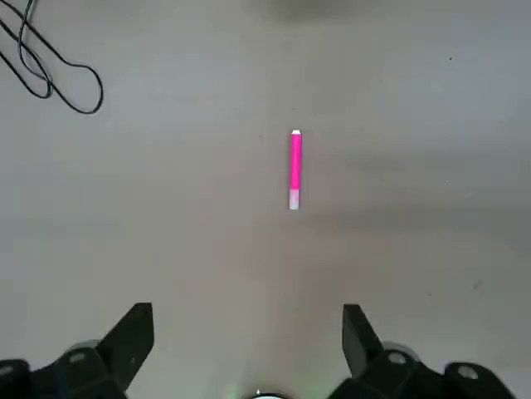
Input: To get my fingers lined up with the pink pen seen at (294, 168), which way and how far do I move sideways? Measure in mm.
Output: That's 49 mm to the right.
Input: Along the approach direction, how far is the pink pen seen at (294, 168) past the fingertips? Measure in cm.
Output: I'd say 39.9 cm.
